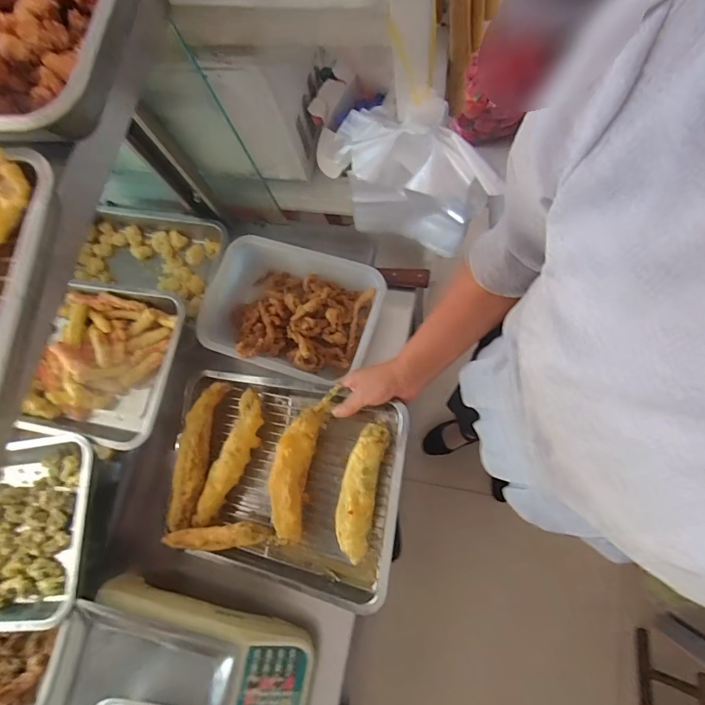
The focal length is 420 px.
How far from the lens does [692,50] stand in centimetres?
17.8

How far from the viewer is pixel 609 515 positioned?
1.035 ft

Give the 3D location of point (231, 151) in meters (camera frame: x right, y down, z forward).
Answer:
(-0.189, -0.313, 0.658)

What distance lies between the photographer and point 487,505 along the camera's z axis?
132.9 cm

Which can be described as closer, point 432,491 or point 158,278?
point 158,278

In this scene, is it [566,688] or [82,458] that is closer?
[82,458]

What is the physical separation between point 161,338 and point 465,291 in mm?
512

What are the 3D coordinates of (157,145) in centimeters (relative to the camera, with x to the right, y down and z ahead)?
(-28.4, -30.1, 61.7)

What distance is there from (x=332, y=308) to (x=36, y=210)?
429 millimetres

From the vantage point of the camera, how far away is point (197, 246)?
2.605 feet

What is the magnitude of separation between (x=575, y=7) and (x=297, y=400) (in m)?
1.394

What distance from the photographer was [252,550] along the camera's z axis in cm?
63.4

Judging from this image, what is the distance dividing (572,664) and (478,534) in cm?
41.6

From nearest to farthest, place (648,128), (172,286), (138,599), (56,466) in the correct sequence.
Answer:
1. (648,128)
2. (138,599)
3. (56,466)
4. (172,286)

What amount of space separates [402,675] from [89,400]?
126.8 cm

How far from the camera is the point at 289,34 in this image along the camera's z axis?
447 millimetres

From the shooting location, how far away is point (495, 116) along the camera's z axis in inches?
56.71

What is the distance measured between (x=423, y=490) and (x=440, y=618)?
426mm

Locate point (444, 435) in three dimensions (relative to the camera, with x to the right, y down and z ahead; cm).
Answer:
(29.2, 26.5, 135.2)

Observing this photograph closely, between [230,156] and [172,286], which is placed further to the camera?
[172,286]

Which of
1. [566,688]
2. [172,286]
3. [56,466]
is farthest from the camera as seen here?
[566,688]

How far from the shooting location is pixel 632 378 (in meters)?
0.233

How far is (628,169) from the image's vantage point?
214mm
